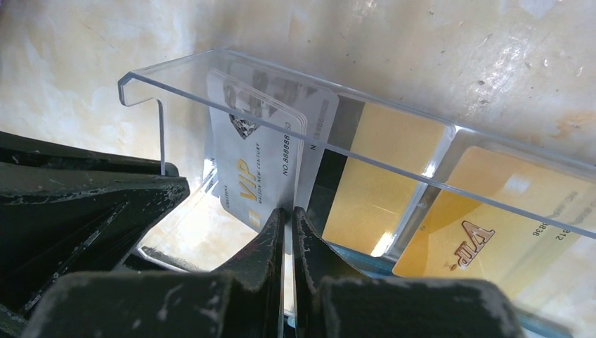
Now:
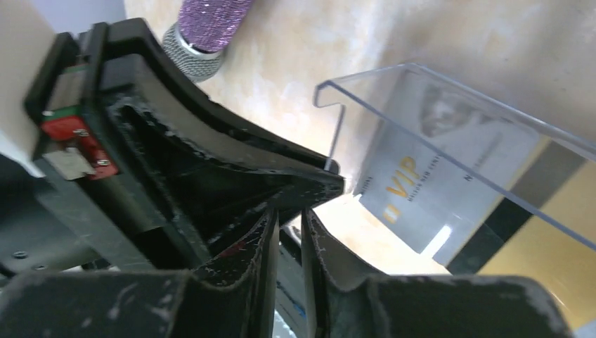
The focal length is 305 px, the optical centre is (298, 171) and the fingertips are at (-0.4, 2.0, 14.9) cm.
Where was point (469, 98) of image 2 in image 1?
[286, 75]
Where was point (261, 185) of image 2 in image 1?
[85, 212]
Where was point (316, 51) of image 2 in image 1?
[121, 49]
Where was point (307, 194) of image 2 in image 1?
[149, 207]
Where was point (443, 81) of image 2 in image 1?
[256, 63]
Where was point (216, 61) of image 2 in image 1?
out of view
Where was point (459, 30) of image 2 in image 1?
[265, 16]
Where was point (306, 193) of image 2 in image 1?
[147, 206]
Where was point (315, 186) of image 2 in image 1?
[155, 195]
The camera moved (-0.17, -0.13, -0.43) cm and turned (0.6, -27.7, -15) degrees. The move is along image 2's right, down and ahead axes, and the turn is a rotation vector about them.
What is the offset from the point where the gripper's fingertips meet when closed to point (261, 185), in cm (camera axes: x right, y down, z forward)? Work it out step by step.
In image 1: (85, 212)
Lens distortion: small
Without the rotation = (85, 212) rotated by (-0.6, 27.7, 15) degrees = (255, 178)
Parallax in y = 178 − 185 = -7 px, too small to triangulate
Estimated depth ≈ 13.9 cm
Right of the camera = (x − centre x) × depth / focal length = (261 − 298) × 13.9 / 305 = -1.7 cm
Down from the camera = (y − centre y) × depth / focal length = (185 − 171) × 13.9 / 305 = 0.6 cm
From the fingertips = (right, down, depth) − fingertips = (-1.7, 0.6, 13.9) − (-0.4, 2.0, 14.9) = (-1.3, -1.4, -1.0) cm
Between the fingers? maybe
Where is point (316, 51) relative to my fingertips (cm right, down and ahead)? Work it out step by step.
In image 1: (121, 49)
Lens distortion: small
Without the rotation = (121, 49) rotated by (-0.6, 27.7, 15) degrees = (315, 48)
Parallax in y = 48 − 51 = -3 px, too small to triangulate
Estimated depth ≈ 19.4 cm
Right of the camera = (x − centre x) × depth / focal length = (316 − 298) × 19.4 / 305 = 1.1 cm
Down from the camera = (y − centre y) × depth / focal length = (51 − 171) × 19.4 / 305 = -7.6 cm
From the fingertips = (right, down, depth) − fingertips = (1.1, -7.6, 19.4) − (-0.4, 2.0, 14.9) = (1.5, -9.6, 4.5) cm
Between the fingers? no
